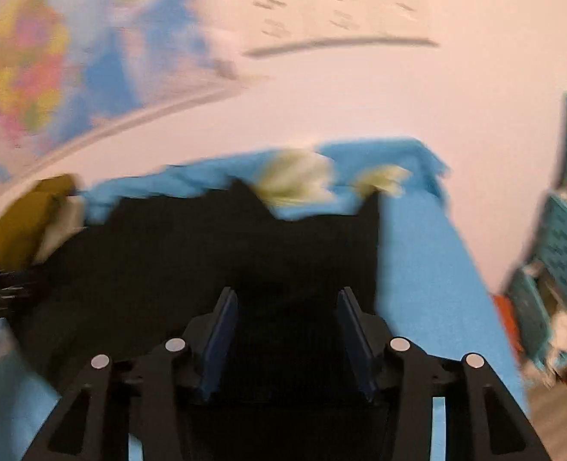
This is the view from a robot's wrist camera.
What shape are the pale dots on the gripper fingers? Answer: Round
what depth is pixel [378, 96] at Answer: 31.2cm
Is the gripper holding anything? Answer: The gripper's jaws are open, and it doesn't appear to be holding anything.
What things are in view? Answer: Black gripper fingers, dark crumpled fabric, blue sheet with pale flowers, pale wall, colourful wall picture, papers on the wall
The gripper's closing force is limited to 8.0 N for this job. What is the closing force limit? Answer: 8.0 N
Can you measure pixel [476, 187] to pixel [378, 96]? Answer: 26.0cm
